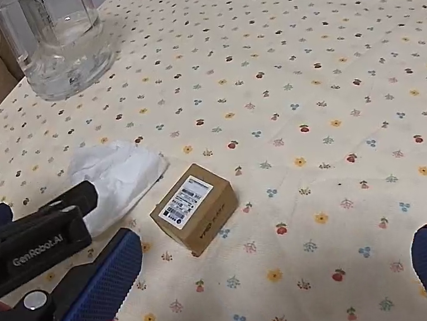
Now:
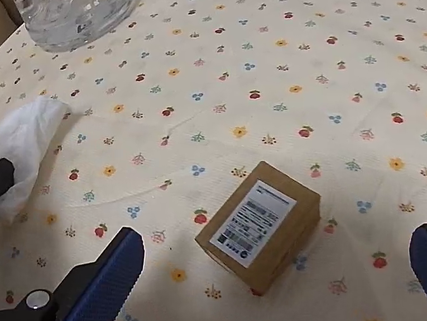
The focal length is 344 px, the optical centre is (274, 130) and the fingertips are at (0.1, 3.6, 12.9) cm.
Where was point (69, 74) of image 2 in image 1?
[66, 117]
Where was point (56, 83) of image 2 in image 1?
[56, 125]
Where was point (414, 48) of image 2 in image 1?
[328, 73]
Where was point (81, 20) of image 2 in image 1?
[72, 74]
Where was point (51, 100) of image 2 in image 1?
[53, 137]
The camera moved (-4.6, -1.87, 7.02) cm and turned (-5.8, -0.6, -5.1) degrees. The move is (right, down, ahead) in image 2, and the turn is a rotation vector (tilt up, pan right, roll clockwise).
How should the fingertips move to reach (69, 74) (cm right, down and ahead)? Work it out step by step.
Same point in image 1: (66, 117)
Lens distortion: too large to triangulate
Estimated depth ≈ 24.9 cm
Right of the camera ≈ -17.3 cm
Down from the camera ≈ -4.7 cm
From the fingertips = (right, down, depth) - fingertips = (-17.3, -4.7, 24.9) - (0.1, 3.6, 12.9) = (-17.4, -8.3, 12.0) cm
Between the fingers? no
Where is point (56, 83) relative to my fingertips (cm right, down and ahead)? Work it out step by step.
Same point in image 1: (56, 125)
Lens distortion: too large to triangulate
Estimated depth ≈ 24.2 cm
Right of the camera ≈ -18.2 cm
Down from the camera ≈ -3.9 cm
From the fingertips = (right, down, depth) - fingertips = (-18.2, -3.9, 24.2) - (0.1, 3.6, 12.9) = (-18.3, -7.5, 11.3) cm
Between the fingers? no
